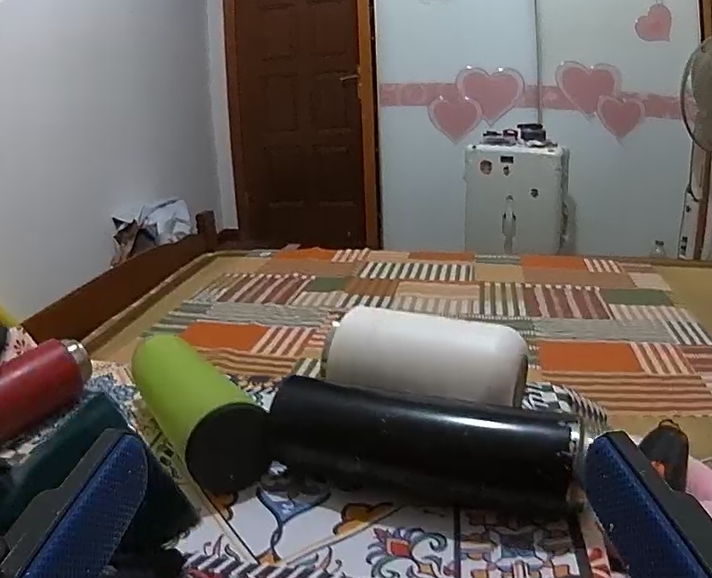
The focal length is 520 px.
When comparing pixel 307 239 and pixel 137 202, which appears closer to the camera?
pixel 137 202

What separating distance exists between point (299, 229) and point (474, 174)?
4.629 feet

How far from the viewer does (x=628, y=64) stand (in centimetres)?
184.9

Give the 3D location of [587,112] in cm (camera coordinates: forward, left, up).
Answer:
(196.5, -96.9, 74.2)

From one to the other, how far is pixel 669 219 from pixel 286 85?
2.090 m

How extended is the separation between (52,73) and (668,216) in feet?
8.366

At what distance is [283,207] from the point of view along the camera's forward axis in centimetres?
298.8

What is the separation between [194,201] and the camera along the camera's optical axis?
2724mm

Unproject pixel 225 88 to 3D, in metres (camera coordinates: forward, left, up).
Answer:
(2.811, 0.755, 1.153)

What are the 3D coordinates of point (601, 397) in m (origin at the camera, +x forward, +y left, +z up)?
(0.722, -0.371, -0.164)

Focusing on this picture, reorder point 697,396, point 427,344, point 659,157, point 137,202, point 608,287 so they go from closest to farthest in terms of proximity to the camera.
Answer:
point 427,344, point 697,396, point 608,287, point 659,157, point 137,202

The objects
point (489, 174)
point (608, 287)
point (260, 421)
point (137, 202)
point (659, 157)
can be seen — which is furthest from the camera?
point (137, 202)

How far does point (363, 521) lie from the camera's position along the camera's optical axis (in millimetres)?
290

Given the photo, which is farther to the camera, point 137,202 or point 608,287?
point 137,202

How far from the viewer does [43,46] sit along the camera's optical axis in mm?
1464

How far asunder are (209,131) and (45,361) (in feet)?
8.772

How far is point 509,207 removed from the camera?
1.806 meters

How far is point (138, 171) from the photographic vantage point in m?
2.182

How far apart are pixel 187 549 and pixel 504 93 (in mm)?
2130

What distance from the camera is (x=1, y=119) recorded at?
1324 mm

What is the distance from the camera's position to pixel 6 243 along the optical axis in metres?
1.406

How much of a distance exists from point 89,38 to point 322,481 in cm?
205.2

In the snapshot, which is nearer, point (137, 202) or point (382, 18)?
point (382, 18)
